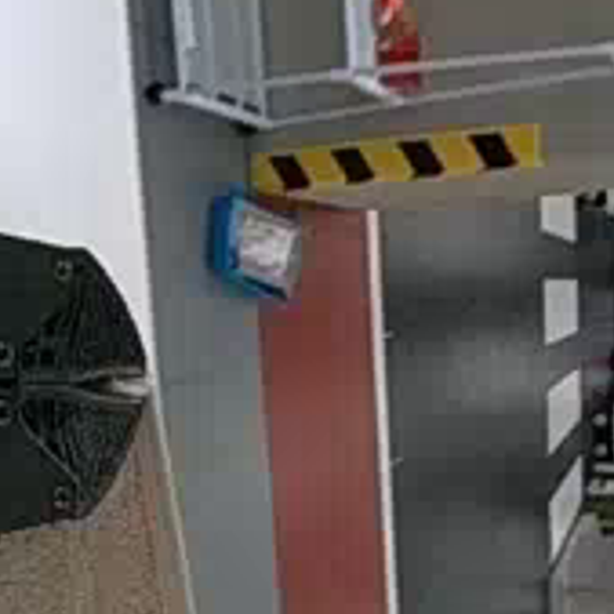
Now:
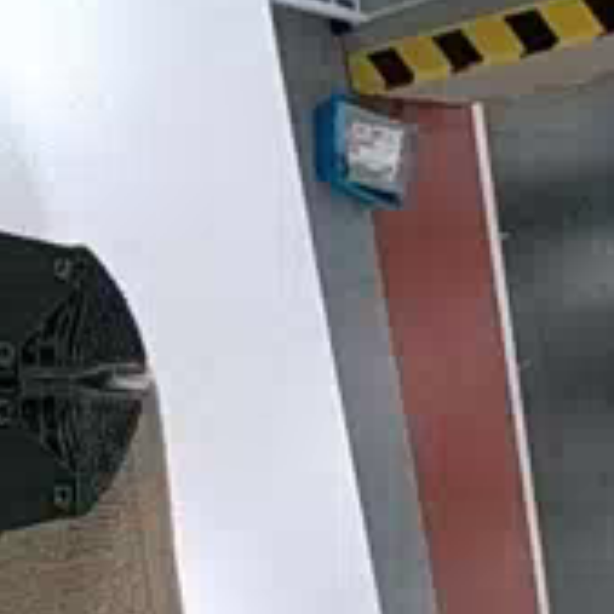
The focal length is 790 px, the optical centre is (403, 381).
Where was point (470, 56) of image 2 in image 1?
[364, 172]
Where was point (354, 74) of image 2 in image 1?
[254, 174]
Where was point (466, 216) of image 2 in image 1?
[352, 314]
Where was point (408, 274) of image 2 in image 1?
[289, 365]
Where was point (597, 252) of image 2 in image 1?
[478, 357]
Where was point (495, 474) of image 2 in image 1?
[359, 566]
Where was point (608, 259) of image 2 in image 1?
[488, 365]
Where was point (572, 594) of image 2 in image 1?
out of view
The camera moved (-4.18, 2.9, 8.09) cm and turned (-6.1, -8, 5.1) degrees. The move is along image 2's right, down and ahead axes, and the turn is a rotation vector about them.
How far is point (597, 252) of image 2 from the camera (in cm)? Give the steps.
Match in image 1: (478, 357)
Lens distortion: small
Without the rotation = (478, 357) rotated by (6.1, 8, -5.1) degrees = (586, 259)
Disparity in x = 586 − 597 = -11 px
Pixels from centre = 586 − 403 = 183 px
Depth = (focal length × move right − pixels from centre × move ahead) ÷ disparity = (790 × (-4.18) − 183 × 8.09) ÷ (-11) = (-3302.2 − 1480.47) ÷ (-11) = -4782.67 ÷ (-11) = 434.8 cm
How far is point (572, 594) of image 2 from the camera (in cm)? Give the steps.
Match in image 1: out of view, so can't triangulate
Depth by eye ≈ 363.6 cm
